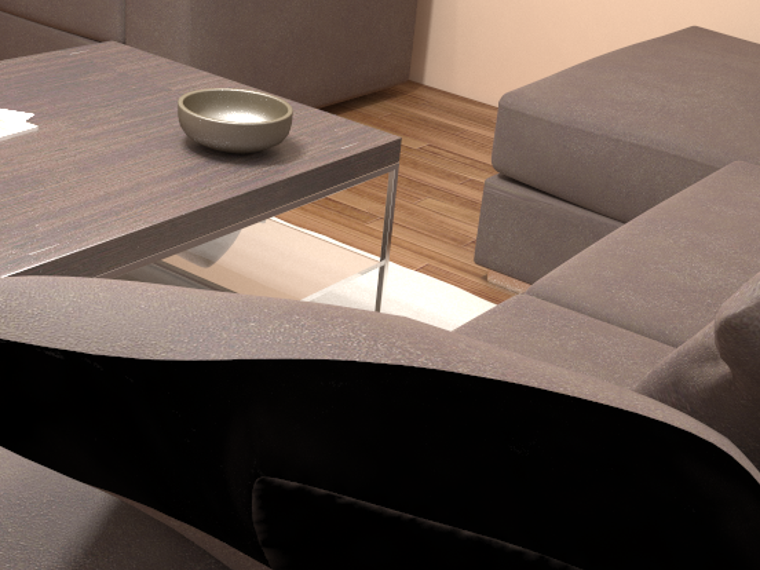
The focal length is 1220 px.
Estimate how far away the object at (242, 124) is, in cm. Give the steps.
Edge pixels: (177, 114), (292, 120)
Real span ≈ 22.6 cm
Span in pixels = √((292 − 177)² + (120 − 114)²) = 115 px
Distance from the camera = focal length × real span / span in pixels = 1220 × 22.6 / 115 = 239.8 cm
